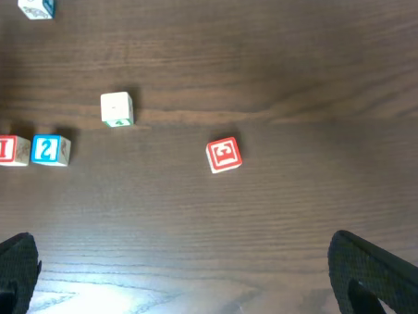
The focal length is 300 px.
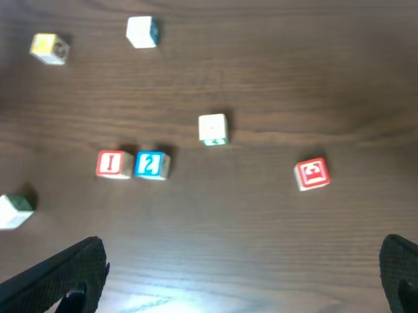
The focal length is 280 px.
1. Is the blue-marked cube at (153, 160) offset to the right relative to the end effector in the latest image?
No
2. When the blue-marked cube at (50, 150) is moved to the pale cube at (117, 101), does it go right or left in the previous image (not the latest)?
Right
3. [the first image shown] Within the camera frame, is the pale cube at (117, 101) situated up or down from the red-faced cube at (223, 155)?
Up
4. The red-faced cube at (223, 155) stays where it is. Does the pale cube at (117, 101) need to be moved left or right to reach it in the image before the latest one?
Right
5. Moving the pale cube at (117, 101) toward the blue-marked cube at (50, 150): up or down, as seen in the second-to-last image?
Down
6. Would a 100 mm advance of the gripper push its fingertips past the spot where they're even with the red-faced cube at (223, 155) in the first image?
No
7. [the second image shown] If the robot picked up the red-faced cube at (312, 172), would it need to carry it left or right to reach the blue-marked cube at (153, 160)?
Left
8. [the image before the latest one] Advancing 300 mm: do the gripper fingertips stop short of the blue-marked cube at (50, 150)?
No
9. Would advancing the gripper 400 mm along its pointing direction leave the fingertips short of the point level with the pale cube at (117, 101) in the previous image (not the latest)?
No
